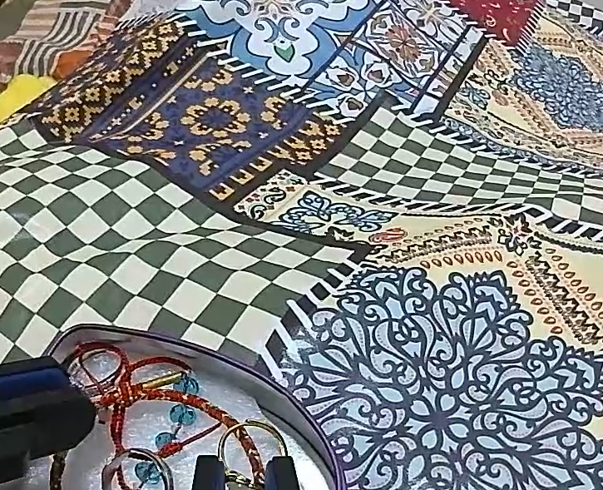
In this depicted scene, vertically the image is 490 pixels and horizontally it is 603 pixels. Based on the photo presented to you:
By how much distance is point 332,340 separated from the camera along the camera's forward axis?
0.565 ft

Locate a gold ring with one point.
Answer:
(244, 442)

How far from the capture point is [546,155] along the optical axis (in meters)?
0.33

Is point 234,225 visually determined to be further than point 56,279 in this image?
Yes

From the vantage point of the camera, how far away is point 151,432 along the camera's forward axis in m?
0.14

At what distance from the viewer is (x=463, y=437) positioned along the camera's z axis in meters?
0.15

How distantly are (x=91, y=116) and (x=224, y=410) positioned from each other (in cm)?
23.8

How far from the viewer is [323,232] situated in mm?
241

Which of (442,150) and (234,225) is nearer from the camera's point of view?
(234,225)

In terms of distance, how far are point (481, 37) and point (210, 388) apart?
414 mm

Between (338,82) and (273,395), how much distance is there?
0.27 m

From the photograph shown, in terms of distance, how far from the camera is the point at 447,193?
0.28 metres

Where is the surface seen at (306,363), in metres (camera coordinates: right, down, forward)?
(0.002, 0.039, 0.168)

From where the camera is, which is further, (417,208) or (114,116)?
(114,116)

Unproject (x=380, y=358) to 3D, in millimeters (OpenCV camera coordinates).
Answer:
(27, 37, 167)

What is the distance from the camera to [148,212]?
0.787 ft

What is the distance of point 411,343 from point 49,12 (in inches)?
36.39

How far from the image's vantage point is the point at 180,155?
27.5 cm
